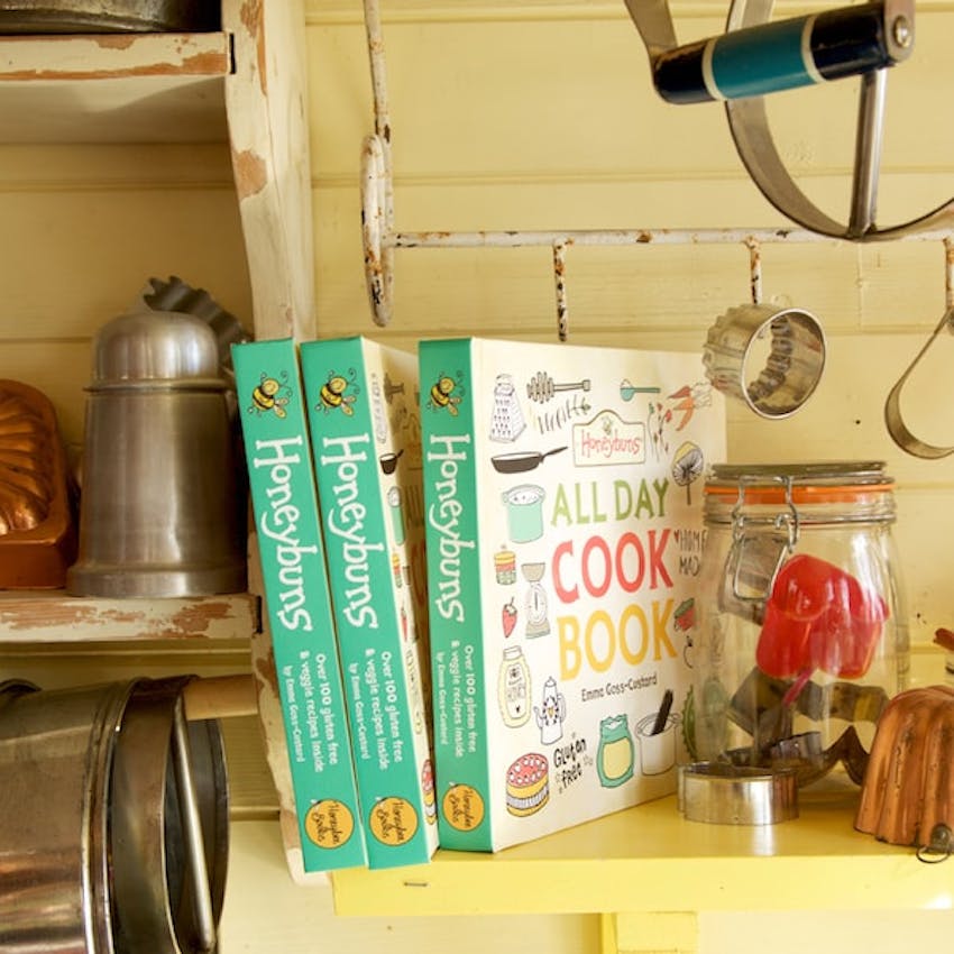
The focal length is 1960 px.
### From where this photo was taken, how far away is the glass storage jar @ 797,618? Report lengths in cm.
Its depth is about 97.3 cm.

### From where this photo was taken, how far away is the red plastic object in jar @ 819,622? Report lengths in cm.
Its depth is about 97.3 cm.

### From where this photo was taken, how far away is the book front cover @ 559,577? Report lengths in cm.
Its depth is about 97.0 cm.

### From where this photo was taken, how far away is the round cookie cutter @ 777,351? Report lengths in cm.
Its depth is about 104.1 cm.

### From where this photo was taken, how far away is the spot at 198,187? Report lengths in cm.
Its depth is about 111.3 cm.

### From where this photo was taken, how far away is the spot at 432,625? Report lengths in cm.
Its depth is about 93.0 cm.

